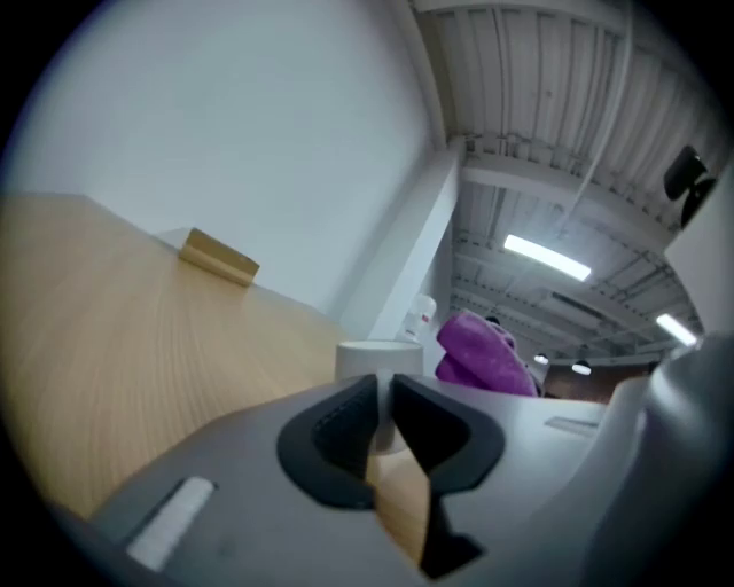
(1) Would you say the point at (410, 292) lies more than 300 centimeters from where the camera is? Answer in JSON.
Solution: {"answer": false}
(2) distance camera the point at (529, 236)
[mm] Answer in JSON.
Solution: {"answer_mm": 1944}
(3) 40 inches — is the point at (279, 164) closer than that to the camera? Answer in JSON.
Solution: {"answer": true}
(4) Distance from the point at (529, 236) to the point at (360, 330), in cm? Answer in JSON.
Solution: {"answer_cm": 266.5}
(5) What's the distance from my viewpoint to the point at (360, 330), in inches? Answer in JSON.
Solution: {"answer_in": 41.1}
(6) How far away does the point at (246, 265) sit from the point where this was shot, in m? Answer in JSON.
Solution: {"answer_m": 0.447}
